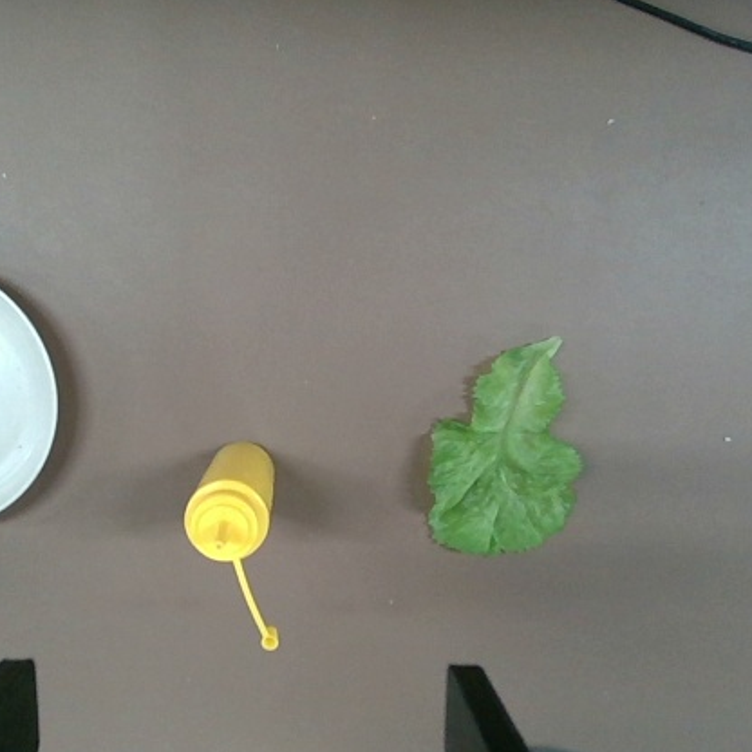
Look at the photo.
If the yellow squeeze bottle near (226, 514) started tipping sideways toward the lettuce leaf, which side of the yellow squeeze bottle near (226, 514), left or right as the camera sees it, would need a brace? Right
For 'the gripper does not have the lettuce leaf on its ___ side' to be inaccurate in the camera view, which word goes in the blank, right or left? Right
